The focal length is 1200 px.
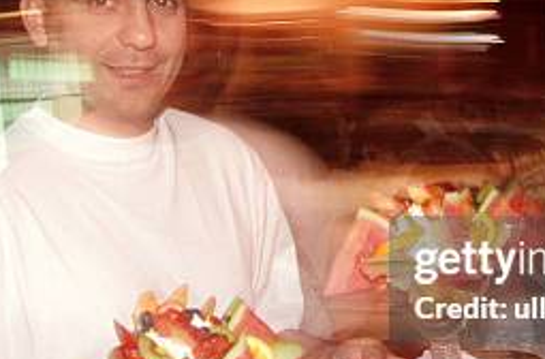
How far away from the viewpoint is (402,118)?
171 cm

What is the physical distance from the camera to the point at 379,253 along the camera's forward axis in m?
1.75

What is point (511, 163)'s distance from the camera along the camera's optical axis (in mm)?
1724

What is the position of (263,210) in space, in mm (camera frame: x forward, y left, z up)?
(1763, 12, -45)

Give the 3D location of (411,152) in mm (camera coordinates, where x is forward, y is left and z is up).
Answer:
(1715, -198, 38)

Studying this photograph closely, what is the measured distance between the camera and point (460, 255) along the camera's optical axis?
5.73 feet

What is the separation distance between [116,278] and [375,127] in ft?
1.39

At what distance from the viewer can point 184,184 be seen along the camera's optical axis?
1.76 m

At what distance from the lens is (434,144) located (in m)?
1.71

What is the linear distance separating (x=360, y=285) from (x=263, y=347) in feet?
0.55

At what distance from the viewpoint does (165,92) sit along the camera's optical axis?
1726mm

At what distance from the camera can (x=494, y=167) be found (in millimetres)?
1725

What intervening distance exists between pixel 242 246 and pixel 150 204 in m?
0.15

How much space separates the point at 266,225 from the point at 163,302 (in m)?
0.19

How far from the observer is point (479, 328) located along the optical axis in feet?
5.80

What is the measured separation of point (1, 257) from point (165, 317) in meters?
0.24

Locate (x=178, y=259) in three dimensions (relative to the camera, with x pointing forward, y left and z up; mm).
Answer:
(1734, 135, -115)

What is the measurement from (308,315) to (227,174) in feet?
0.78
